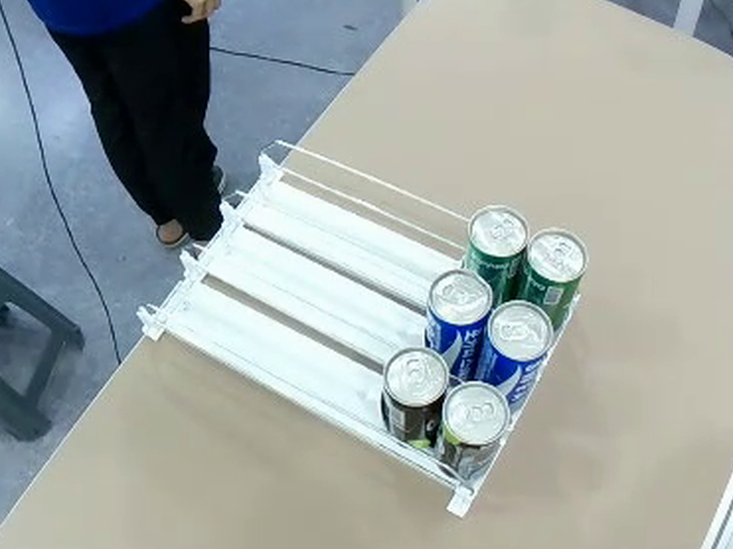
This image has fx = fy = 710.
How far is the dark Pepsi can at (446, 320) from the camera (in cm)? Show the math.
Real size ~ 4.8 cm
Edges: (426, 316), (484, 329)
Apparent size = sqrt((484 - 426)**2 + (329 - 316)**2) = 59 px
Distance from the camera = focal length * real size / apparent size = 710 * 4.8 / 59 = 57.8 cm
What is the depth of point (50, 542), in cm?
67.7
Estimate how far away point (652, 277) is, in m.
0.681
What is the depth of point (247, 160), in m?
2.003
